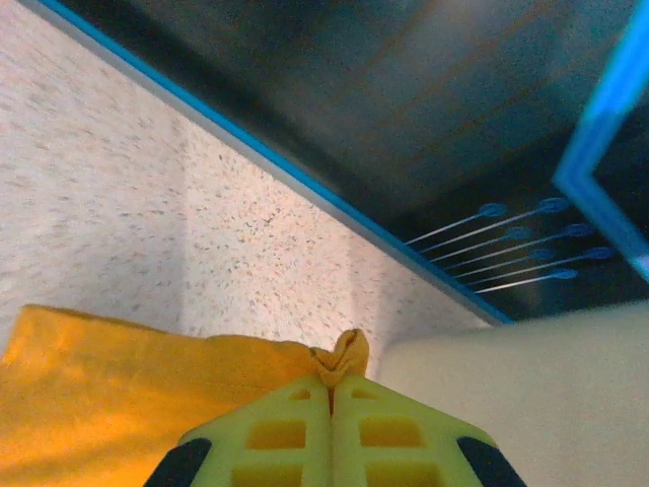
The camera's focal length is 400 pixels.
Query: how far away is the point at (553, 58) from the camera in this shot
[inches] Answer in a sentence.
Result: From the viewpoint of this photo, the point at (553, 58) is 8.2 inches away.
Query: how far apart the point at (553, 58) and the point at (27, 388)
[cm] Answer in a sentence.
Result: The Euclidean distance from the point at (553, 58) to the point at (27, 388) measures 28.5 centimetres.
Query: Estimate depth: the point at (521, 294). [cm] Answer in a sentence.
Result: The depth of the point at (521, 294) is 41.8 centimetres.
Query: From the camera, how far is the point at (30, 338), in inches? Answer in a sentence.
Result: From the lens, the point at (30, 338) is about 6.2 inches away.
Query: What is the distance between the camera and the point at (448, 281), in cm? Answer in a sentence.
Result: Relative to the camera, the point at (448, 281) sits at a depth of 41.8 centimetres.
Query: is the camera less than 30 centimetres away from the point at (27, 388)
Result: yes
